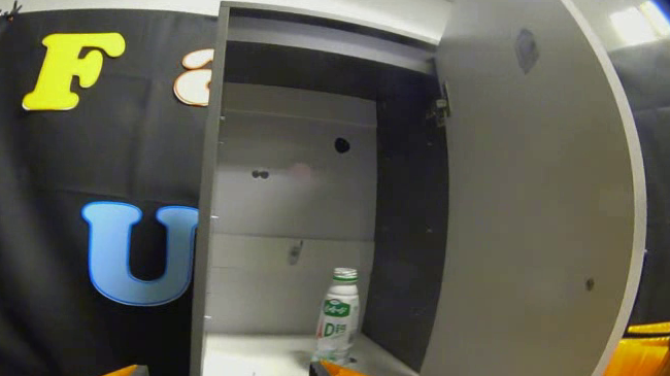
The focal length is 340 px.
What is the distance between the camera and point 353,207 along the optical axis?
0.757m

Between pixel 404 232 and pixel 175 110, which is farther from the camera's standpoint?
pixel 175 110

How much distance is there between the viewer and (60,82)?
2.126 ft

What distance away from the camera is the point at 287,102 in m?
0.736

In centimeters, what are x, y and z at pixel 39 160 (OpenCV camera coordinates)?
(-75.2, -10.6, 60.3)

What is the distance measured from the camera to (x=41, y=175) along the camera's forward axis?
1.976 feet

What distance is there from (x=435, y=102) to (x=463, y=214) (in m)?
0.227

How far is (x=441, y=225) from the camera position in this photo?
1.695 ft

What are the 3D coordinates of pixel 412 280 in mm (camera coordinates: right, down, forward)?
(150, 182, 569)

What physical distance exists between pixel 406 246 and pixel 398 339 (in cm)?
19.8

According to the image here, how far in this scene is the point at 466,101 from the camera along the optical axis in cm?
47.4

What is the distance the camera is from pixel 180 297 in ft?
2.360

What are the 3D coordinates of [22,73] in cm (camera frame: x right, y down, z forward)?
(-86.3, -43.1, 58.7)

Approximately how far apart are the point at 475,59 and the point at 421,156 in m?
0.233

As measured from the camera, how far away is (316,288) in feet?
2.292

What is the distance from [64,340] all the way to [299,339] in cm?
63.7

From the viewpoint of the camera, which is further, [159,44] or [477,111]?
[159,44]

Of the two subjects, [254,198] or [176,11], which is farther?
[176,11]

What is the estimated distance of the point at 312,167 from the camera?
736mm

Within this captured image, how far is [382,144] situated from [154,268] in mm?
654

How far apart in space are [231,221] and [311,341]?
1.102 feet
